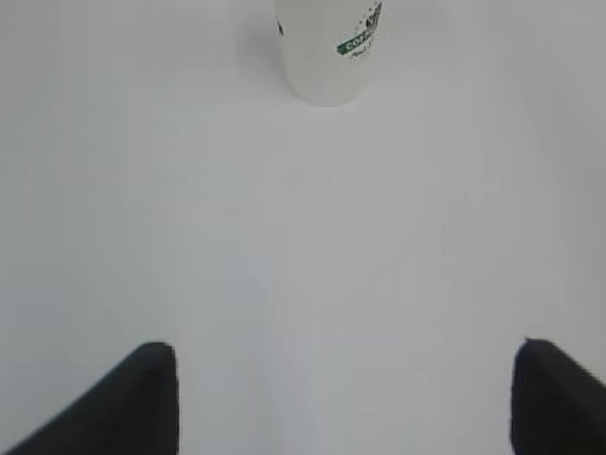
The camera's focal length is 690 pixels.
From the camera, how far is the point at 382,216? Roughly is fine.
442 millimeters from the camera.
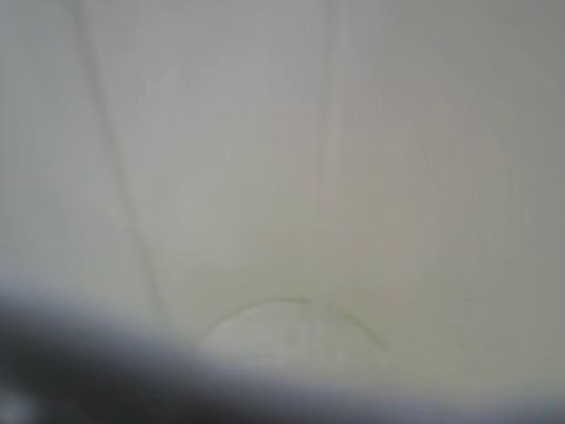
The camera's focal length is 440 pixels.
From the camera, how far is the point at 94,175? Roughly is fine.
333 millimeters from the camera.
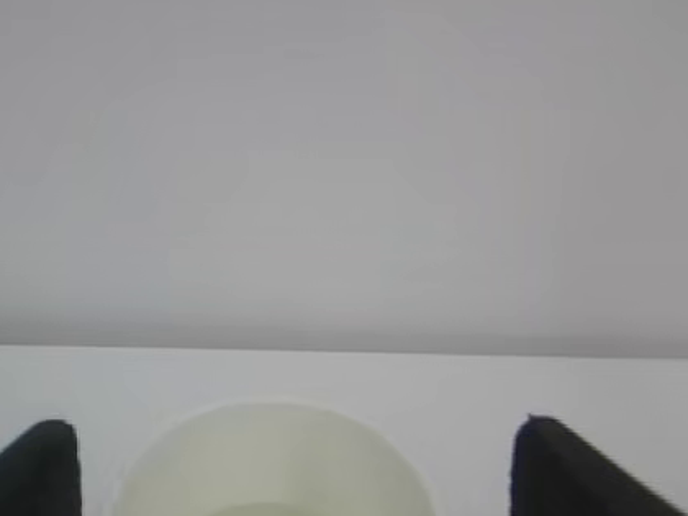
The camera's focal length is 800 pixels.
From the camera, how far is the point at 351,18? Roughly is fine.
371 millimeters from the camera.
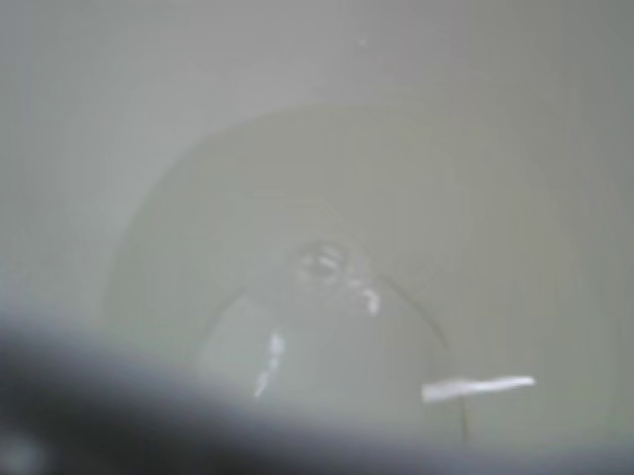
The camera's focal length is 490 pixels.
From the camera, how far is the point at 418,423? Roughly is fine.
261 millimeters from the camera.
